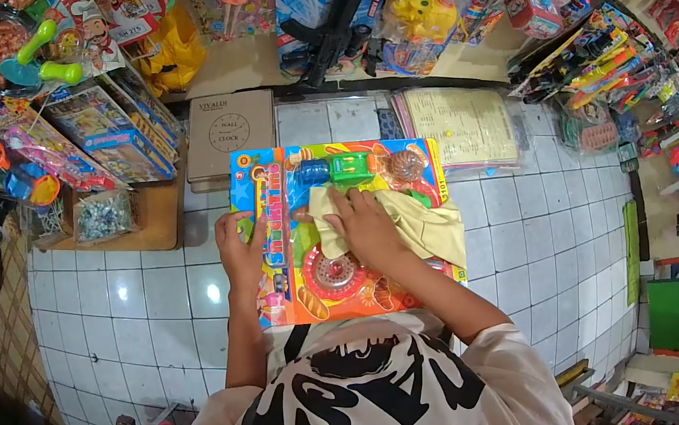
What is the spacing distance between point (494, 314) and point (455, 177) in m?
0.81

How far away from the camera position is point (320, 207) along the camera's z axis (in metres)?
0.44

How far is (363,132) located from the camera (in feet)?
3.62

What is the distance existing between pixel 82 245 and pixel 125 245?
19.0cm

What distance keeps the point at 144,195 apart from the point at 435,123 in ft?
3.62

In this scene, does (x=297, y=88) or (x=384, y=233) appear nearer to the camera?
(x=384, y=233)

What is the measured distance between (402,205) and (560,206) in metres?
1.23

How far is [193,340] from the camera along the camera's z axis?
34.74 inches

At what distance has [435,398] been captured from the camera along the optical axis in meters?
0.21

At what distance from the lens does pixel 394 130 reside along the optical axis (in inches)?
43.56

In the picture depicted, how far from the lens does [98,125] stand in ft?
1.33

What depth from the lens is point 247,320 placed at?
1.254 feet

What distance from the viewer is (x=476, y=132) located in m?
1.07

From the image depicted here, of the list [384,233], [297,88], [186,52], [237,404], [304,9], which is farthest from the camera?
[297,88]

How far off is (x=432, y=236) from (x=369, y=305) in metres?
0.15

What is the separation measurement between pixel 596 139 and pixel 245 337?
1803 millimetres

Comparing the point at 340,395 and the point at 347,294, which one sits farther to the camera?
the point at 347,294

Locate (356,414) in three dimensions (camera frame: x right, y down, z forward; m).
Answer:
(0.017, 0.175, 0.208)

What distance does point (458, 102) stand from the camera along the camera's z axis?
108.4 cm

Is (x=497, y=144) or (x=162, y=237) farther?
(x=497, y=144)

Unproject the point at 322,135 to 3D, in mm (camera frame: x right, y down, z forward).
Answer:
(-65, -291, 1075)

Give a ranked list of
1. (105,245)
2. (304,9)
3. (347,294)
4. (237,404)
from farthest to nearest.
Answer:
(105,245) > (304,9) > (347,294) > (237,404)

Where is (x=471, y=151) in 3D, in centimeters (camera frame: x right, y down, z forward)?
(53.5, -24.2, 106.5)
